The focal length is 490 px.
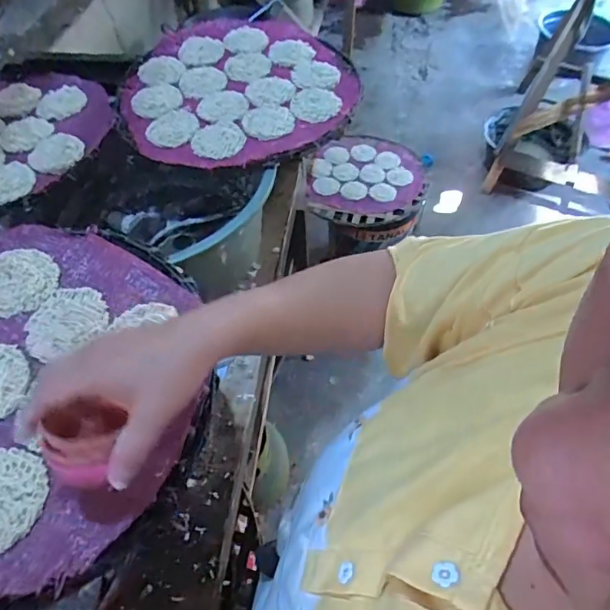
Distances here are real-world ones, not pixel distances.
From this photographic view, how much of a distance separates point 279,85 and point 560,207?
156.3cm

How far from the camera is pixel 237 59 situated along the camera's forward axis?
2.767 feet

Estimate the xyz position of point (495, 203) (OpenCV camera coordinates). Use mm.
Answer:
(757, -406, 1946)

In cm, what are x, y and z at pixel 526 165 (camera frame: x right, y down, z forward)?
(78.9, -49.7, 173.9)

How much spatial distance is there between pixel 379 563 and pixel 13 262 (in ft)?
1.497

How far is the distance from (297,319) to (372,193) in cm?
111.3

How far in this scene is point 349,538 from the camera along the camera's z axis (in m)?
0.300

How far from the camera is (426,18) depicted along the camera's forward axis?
245.9 cm

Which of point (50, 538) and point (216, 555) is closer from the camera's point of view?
point (50, 538)

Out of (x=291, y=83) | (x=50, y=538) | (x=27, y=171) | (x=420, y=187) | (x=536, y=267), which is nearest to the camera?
(x=536, y=267)

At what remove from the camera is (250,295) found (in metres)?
0.360

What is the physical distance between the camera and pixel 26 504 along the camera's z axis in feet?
1.217

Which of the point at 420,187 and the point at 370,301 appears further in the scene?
the point at 420,187

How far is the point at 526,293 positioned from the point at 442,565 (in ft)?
0.496

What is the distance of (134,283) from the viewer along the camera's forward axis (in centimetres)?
49.3

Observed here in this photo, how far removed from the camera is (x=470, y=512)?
0.785 ft

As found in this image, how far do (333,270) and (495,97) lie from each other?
2.430m

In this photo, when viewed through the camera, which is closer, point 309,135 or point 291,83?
point 309,135

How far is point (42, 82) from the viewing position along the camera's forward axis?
842 millimetres

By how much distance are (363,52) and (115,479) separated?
2.650 meters

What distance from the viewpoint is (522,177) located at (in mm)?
1898

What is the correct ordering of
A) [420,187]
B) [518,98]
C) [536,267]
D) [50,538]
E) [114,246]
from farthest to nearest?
[518,98] > [420,187] > [114,246] > [50,538] > [536,267]

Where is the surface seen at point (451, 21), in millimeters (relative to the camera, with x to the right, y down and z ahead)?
(752, -1459, 2511)
